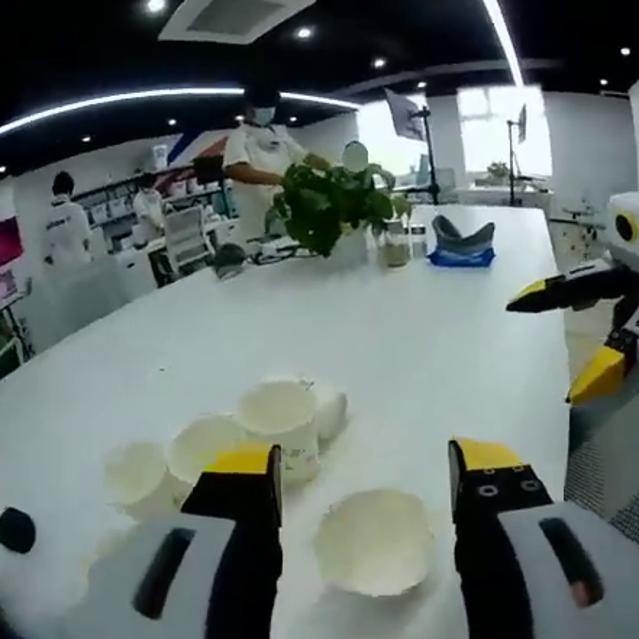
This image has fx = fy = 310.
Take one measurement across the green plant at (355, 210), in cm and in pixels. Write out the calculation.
Actual span ~ 38.0 cm
Edges: (270, 210), (409, 210)
Apparent span = 409 - 270 = 139 px
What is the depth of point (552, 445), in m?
0.246
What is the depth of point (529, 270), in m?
0.693
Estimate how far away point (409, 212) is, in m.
0.836
